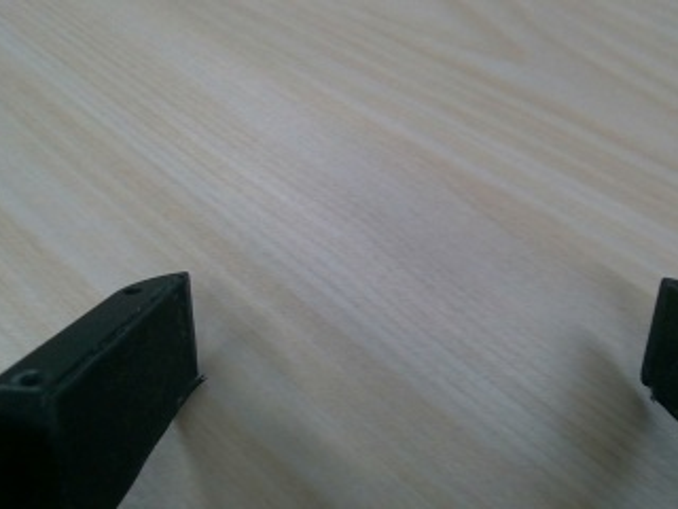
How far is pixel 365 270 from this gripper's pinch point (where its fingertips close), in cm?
1.1

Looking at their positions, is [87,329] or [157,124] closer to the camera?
[87,329]

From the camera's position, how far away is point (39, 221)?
11.7 centimetres

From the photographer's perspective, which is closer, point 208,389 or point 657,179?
point 208,389

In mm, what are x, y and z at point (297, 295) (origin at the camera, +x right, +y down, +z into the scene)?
(-9, 9, 106)

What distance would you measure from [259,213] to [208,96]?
0.142ft

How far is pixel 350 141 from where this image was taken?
4.97 inches

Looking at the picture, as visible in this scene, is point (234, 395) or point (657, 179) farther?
point (657, 179)

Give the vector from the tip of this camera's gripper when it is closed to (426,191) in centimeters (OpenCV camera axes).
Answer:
(0.6, -2.3, 0.7)

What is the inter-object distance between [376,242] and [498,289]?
3.1 cm

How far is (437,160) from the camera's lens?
0.402ft

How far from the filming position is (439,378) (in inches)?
3.81

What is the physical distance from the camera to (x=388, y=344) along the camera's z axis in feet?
0.329

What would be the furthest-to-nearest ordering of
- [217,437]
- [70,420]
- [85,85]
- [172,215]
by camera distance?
1. [85,85]
2. [172,215]
3. [217,437]
4. [70,420]

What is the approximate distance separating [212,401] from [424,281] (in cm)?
5.3

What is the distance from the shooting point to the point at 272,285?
10.7 centimetres

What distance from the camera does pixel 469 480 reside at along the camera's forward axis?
3.46 inches

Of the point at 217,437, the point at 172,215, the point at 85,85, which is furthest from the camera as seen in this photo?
the point at 85,85

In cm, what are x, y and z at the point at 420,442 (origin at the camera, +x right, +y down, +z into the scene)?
(1.6, 3.8, 9.1)

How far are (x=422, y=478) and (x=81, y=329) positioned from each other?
0.214 ft

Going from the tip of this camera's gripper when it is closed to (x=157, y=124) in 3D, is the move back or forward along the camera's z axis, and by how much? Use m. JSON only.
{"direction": "forward", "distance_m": 0.019}

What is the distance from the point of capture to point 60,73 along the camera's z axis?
5.50 inches

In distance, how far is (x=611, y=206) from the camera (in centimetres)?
11.5

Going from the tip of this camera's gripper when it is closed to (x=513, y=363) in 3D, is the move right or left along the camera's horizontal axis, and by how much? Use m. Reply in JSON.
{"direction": "right", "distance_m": 0.021}

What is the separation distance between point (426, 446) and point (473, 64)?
0.363ft

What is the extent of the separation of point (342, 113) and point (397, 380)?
76mm

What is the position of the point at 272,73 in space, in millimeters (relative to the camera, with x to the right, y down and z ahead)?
(-20, -54, 138)
